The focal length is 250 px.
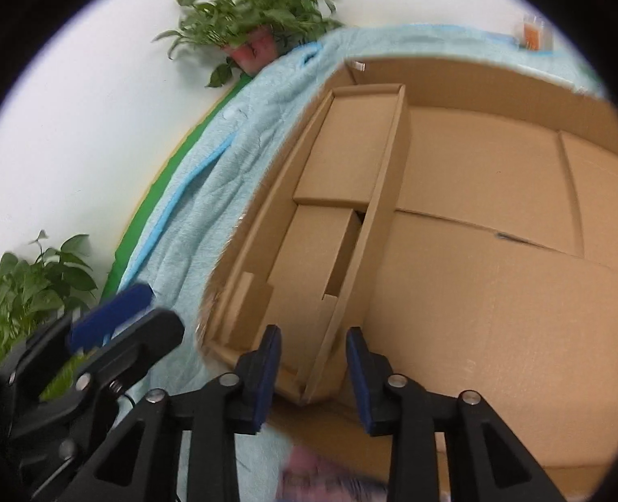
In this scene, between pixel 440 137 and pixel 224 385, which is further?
pixel 440 137

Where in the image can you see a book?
(331, 487)

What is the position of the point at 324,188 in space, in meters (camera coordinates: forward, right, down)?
(0.175, 0.011, -0.044)

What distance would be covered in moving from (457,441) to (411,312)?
4.77 inches

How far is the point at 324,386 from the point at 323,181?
0.138 metres

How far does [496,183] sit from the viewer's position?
173mm

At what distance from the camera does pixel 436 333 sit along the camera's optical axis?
0.154m

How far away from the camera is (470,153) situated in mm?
195

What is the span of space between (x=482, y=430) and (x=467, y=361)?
0.109m

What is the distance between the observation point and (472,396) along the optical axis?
5.9 centimetres

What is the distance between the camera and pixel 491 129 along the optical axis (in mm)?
191

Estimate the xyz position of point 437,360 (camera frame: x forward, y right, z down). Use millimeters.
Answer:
(145, 90, 75)

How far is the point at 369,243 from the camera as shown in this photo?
155 mm

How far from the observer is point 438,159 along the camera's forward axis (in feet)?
0.679

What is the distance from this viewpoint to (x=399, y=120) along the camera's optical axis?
17.4 centimetres

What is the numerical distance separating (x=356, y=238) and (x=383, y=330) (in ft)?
0.228

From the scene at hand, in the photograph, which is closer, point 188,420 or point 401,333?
point 188,420

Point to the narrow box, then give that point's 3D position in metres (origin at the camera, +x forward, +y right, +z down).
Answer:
[344,213], at (0.166, 0.024, -0.025)

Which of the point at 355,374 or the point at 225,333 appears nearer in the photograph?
the point at 355,374
